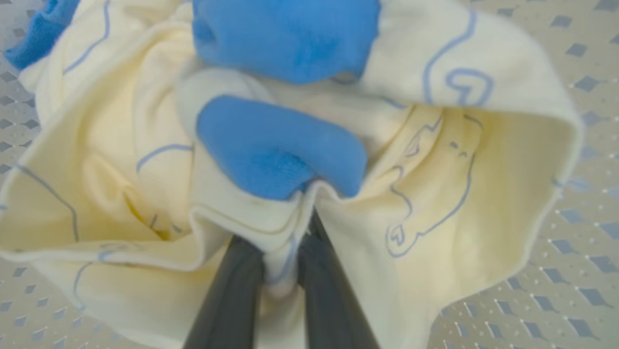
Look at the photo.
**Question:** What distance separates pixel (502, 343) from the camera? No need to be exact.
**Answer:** 10 inches

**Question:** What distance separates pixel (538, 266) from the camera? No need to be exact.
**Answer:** 9 inches

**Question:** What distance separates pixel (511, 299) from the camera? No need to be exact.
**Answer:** 9 inches

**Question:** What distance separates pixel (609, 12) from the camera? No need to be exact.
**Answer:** 7 inches

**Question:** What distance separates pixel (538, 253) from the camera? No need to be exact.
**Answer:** 9 inches

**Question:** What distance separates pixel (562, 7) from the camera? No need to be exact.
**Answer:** 7 inches

